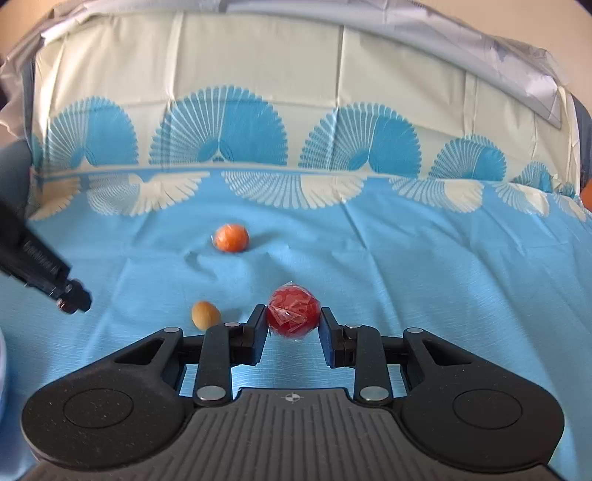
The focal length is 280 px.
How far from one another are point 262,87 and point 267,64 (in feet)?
0.16

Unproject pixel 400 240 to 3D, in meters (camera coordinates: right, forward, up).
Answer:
(0.151, 0.373, 0.011)

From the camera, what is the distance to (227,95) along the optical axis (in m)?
0.46

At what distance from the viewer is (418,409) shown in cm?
4.9

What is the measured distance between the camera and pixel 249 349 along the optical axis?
0.317 ft

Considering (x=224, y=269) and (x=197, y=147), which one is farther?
(x=197, y=147)

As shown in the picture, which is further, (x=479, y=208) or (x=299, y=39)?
(x=479, y=208)

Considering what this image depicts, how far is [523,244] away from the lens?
387mm

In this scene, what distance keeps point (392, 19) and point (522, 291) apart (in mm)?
558

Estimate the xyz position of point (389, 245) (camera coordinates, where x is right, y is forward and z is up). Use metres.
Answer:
(0.130, 0.364, 0.003)

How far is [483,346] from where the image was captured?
227 mm

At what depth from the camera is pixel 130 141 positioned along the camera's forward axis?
461 millimetres

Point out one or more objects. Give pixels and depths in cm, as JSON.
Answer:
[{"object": "small tan round fruit", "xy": [205, 315], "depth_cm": 23.8}]

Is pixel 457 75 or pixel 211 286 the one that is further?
pixel 457 75

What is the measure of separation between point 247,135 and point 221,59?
0.17 meters

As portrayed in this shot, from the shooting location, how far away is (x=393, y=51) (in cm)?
44.8

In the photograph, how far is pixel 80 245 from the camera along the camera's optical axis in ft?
1.09

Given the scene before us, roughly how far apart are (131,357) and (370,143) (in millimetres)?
565
